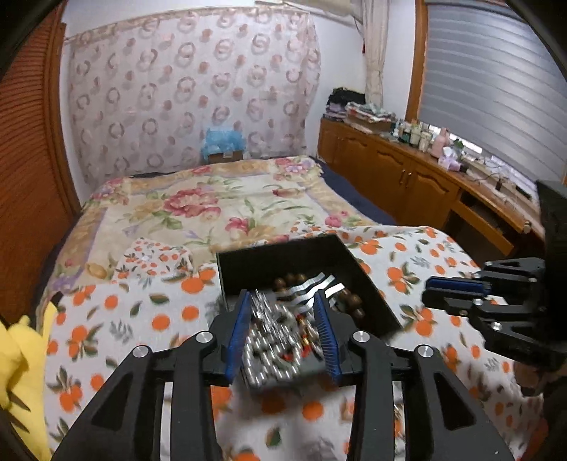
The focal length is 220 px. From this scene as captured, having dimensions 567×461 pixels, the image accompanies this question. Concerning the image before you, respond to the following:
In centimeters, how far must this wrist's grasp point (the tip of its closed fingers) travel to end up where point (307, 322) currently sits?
8.1

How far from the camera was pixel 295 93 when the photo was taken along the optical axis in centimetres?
165.9

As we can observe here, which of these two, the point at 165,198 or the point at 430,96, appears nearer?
the point at 165,198

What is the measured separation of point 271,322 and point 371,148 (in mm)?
1666

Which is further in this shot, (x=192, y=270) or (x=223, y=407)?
(x=192, y=270)

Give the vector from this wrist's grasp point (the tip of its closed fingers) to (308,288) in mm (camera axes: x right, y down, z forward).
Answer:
(27, 14, 91)

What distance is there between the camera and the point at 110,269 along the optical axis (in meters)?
0.54

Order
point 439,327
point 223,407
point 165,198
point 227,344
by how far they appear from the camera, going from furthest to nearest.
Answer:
point 165,198
point 439,327
point 223,407
point 227,344

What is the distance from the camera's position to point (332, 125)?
1.84 meters

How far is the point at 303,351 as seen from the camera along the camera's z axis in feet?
0.59

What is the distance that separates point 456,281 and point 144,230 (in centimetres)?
91.0

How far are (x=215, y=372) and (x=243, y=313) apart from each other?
4.0 cm

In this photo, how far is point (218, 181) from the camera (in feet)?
3.60

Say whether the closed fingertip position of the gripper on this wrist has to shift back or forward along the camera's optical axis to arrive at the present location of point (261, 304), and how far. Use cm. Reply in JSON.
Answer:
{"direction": "forward", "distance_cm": 6.5}

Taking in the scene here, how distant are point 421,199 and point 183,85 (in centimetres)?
197.6

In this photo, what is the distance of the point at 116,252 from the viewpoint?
603mm

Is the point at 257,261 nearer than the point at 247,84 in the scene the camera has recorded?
Yes

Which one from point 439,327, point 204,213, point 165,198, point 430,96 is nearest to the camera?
point 439,327

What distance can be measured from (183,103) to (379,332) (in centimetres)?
195.9

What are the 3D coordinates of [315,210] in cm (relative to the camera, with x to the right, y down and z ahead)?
(14.1, -13.2, 92.1)

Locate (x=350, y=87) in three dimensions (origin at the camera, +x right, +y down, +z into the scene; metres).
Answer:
(0.695, -1.585, 1.768)

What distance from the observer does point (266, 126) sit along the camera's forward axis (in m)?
1.79

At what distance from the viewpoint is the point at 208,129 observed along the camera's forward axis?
164.8cm

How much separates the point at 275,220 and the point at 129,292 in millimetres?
661

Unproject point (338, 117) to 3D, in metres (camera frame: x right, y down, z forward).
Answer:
(0.524, -1.170, 1.788)

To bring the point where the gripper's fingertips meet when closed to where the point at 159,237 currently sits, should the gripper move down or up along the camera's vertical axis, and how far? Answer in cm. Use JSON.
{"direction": "up", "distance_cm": 4.9}

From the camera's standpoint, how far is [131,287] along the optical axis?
0.21m
